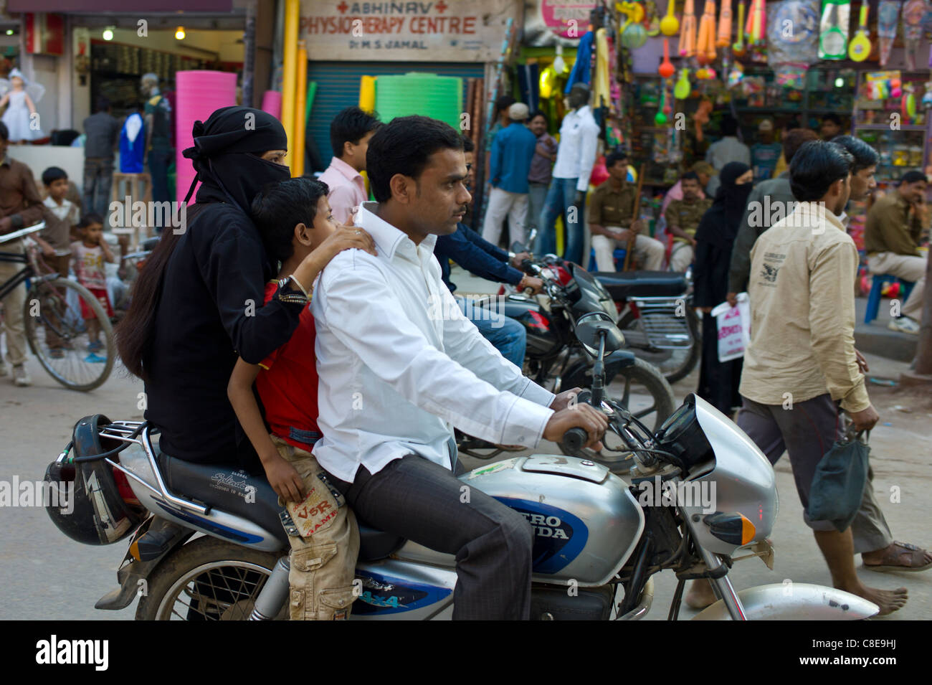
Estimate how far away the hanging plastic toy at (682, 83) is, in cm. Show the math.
Edges: (682, 67), (682, 99)
Actual size ≈ 38.5 cm
Size in the image = 99 - 67 = 32 px
Focal length ≈ 910 px
Depth = focal length * actual size / size in the image = 910 * 38.5 / 32 = 1094.8 cm
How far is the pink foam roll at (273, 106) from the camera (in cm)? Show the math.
Edges: (275, 90), (276, 117)
Actual size ≈ 35.0 cm
Size in the image = sqrt((276 - 275)^2 + (117 - 90)^2) = 27 px
Depth = focal length * actual size / size in the image = 910 * 35.0 / 27 = 1179.6 cm
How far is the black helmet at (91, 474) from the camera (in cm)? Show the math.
Edges: (95, 414), (95, 545)
Actual size ≈ 38.4 cm
Size in the image = 545 - 414 = 131 px
Depth = focal length * actual size / size in the image = 910 * 38.4 / 131 = 266.7 cm
